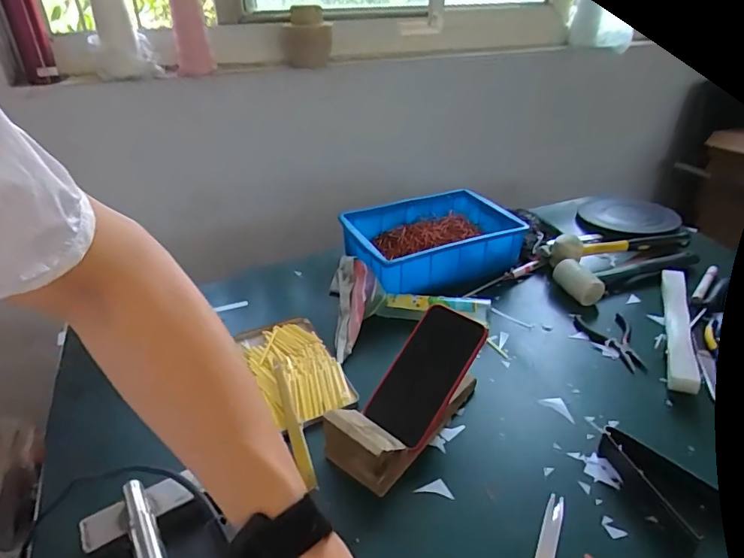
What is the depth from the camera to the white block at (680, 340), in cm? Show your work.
Opposite edges: (676, 270), (684, 393)
Real size parallel to the image plane ≈ 18.0 cm
Size in pixels = sqrt((684 - 676)^2 + (393 - 270)^2) = 123 px
Focal length ≈ 480 px
Depth = focal length * real size / size in pixels = 480 * 18.0 / 123 = 70.2 cm
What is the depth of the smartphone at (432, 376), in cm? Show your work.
Opposite edges: (463, 315), (389, 433)
Real size parallel to the image plane ≈ 16.4 cm
Size in pixels = sqrt((463 - 389)^2 + (433 - 315)^2) = 139 px
Depth = focal length * real size / size in pixels = 480 * 16.4 / 139 = 56.6 cm
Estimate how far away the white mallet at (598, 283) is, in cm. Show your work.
Opposite edges: (552, 271), (697, 262)
Real size parallel to the image plane ≈ 25.3 cm
Size in pixels = sqrt((697 - 552)^2 + (271 - 262)^2) = 145 px
Depth = focal length * real size / size in pixels = 480 * 25.3 / 145 = 83.8 cm
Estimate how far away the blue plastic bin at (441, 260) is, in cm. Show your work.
Opposite edges: (346, 254), (522, 220)
Real size parallel to the image plane ≈ 32.8 cm
Size in pixels = sqrt((522 - 346)^2 + (254 - 220)^2) = 179 px
Depth = focal length * real size / size in pixels = 480 * 32.8 / 179 = 88.0 cm
